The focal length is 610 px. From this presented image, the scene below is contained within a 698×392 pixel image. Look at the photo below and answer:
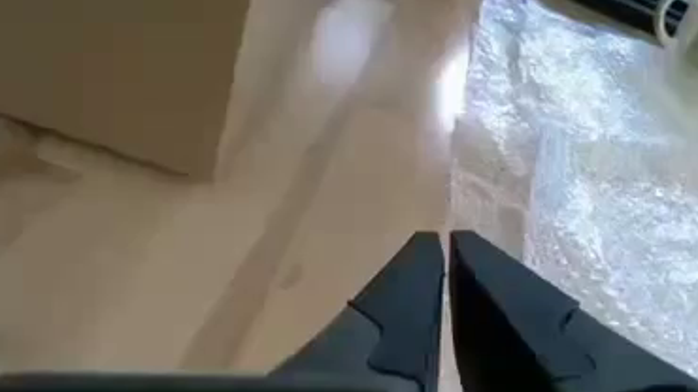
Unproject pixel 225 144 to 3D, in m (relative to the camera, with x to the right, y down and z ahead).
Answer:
(-0.053, -0.023, 0.267)

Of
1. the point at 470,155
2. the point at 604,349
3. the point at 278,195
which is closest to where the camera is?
the point at 604,349

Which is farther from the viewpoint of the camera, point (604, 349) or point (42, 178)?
point (42, 178)

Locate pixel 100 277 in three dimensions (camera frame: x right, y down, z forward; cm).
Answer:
(-8.8, 2.9, 22.5)

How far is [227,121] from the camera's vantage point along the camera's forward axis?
9.93 inches

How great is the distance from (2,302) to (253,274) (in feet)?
0.275

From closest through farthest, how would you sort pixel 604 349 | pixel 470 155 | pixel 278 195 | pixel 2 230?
1. pixel 604 349
2. pixel 2 230
3. pixel 278 195
4. pixel 470 155

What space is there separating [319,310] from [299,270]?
20 millimetres

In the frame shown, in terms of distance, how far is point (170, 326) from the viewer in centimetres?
21.9

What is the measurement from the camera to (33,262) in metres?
0.221

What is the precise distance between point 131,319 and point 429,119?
20.4 cm

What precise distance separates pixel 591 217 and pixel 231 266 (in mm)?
201

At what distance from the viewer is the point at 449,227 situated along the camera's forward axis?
0.967 feet

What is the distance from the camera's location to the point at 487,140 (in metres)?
0.359

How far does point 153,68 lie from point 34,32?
4.6 cm

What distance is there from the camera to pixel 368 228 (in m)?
0.279

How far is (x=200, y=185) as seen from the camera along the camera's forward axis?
0.270m

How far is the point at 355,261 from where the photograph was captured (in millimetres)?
264

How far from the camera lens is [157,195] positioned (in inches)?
10.21

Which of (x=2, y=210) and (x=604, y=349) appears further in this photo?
(x=2, y=210)

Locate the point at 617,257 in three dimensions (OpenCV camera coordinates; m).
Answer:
(0.142, 0.032, 0.314)

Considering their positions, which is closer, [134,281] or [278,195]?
[134,281]

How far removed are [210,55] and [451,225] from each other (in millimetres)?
139
